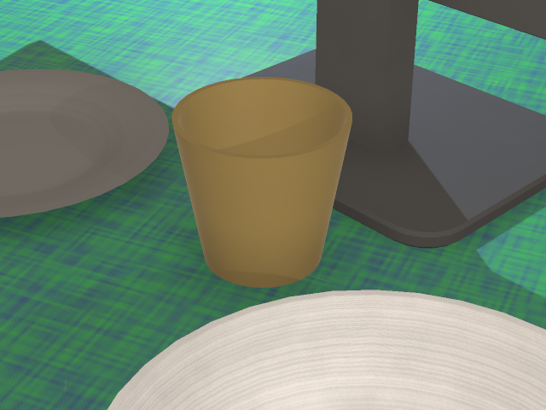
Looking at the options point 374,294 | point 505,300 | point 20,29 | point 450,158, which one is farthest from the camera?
point 20,29

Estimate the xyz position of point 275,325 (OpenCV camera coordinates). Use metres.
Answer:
(0.001, 0.046, 0.409)

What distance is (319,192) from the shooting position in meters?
0.511

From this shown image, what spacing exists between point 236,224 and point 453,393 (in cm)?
14.5

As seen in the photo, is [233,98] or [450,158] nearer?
[233,98]

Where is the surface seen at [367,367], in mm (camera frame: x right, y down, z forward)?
(37, 64, 421)

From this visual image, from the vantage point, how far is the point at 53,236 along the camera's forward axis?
0.577m

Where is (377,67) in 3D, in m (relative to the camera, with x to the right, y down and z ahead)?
(0.059, -0.078, 0.610)

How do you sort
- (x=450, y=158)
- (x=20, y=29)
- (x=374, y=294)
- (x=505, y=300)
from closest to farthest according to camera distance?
(x=374, y=294)
(x=505, y=300)
(x=450, y=158)
(x=20, y=29)

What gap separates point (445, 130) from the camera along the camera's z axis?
0.661 metres

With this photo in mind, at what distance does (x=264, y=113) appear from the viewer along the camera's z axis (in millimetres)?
562

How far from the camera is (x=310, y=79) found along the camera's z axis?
0.723m

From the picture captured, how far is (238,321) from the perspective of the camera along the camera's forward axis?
1.312 feet

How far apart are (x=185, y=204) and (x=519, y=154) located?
199 millimetres

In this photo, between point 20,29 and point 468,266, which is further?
point 20,29

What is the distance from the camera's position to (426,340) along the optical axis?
1.362 ft

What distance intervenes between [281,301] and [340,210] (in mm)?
193

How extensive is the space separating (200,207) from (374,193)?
117 millimetres

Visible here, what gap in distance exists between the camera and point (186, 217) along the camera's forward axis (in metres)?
0.593

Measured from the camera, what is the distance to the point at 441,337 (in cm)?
41.3

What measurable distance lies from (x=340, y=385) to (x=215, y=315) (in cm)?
11.3

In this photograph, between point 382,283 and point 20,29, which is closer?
point 382,283

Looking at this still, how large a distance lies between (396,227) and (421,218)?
0.054ft
